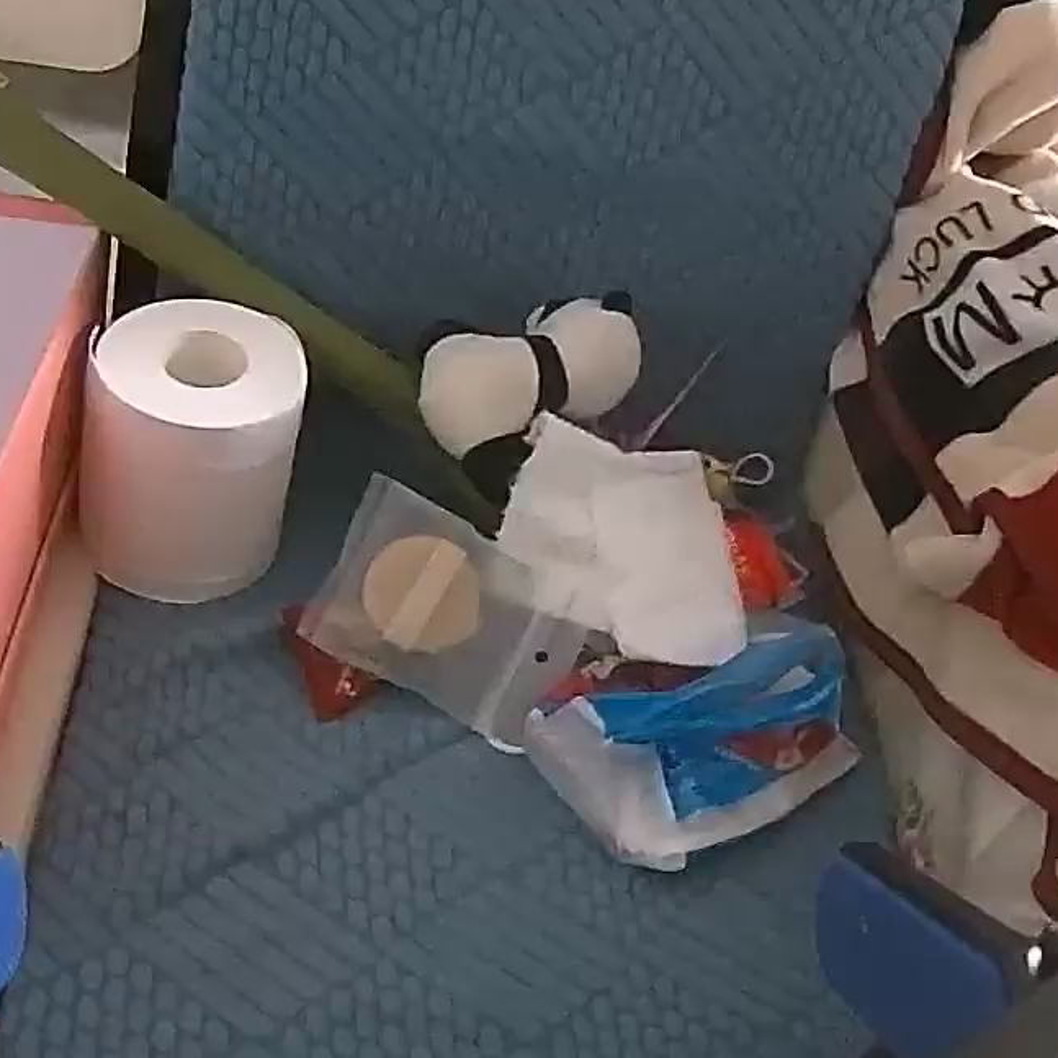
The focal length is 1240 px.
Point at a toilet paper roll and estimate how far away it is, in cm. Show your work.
Location: (195, 385)
Edge pixels: (176, 600), (206, 299)
Size in the image = √((206 - 176)² + (600 - 299)²) = 302 px
Physical size ≈ 13.5 cm
Depth = focal length · physical size / size in the image = 1240 · 13.5 / 302 = 55.4 cm
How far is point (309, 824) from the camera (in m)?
0.484
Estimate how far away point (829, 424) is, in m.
0.650
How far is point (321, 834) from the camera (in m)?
0.485
